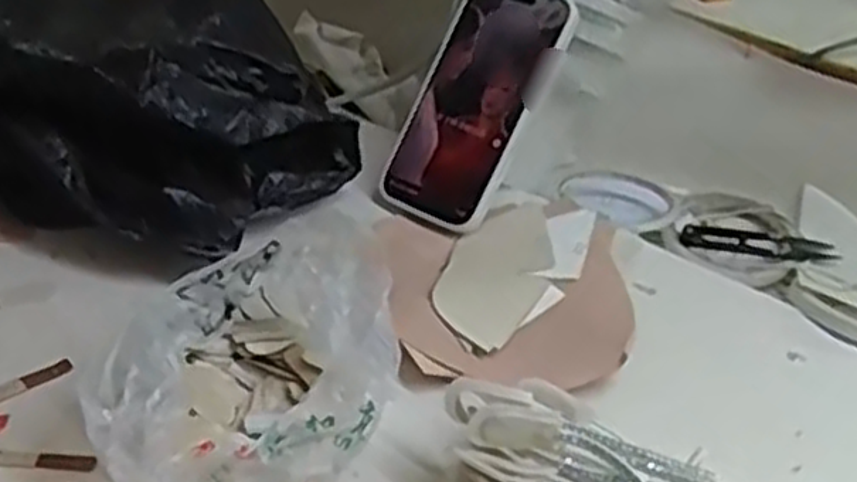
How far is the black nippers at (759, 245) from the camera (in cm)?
66.9
